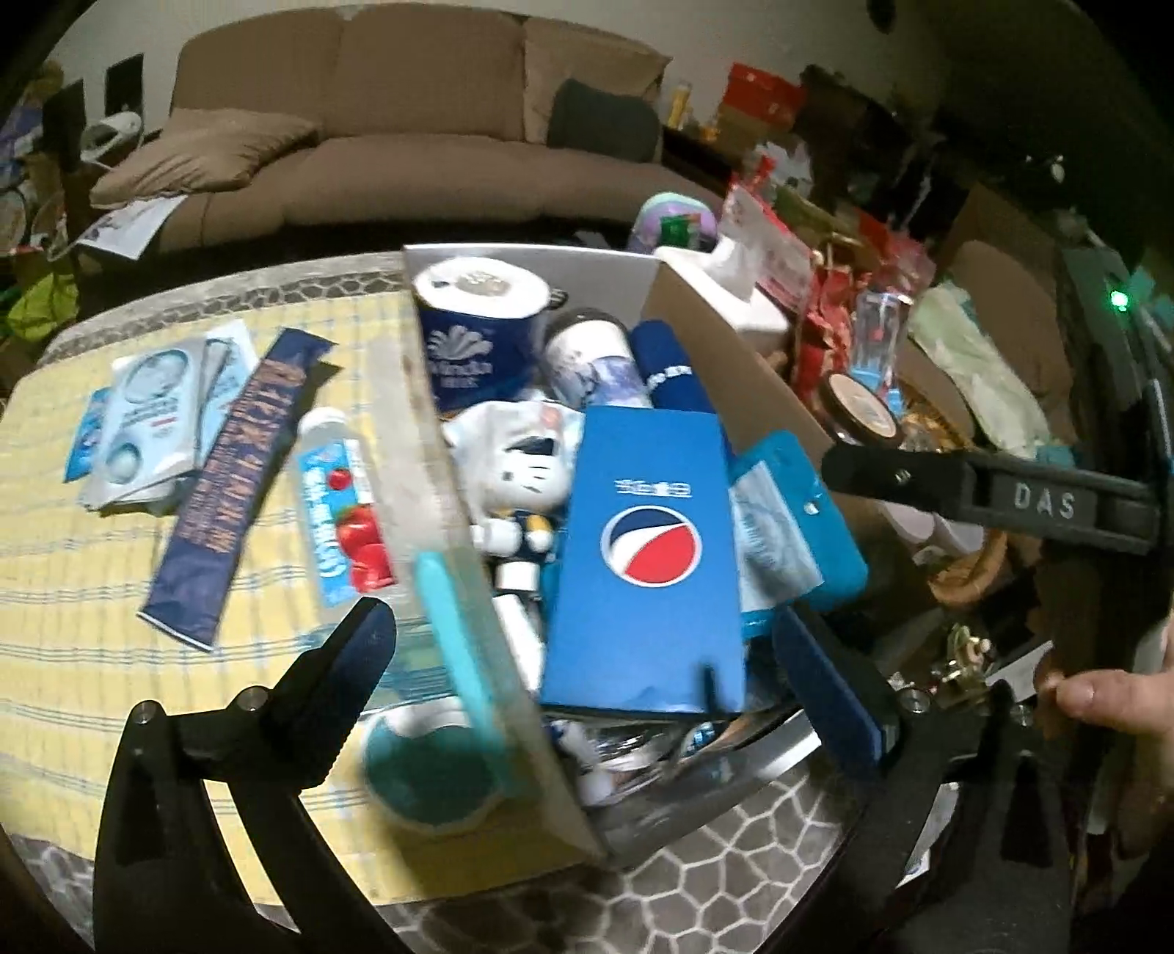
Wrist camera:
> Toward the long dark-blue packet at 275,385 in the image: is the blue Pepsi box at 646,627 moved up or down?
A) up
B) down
A)
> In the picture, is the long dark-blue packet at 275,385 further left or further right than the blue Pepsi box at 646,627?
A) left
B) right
A)
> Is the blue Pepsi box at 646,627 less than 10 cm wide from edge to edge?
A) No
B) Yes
B)
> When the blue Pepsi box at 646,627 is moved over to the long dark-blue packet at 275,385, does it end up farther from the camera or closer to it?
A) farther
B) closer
A)
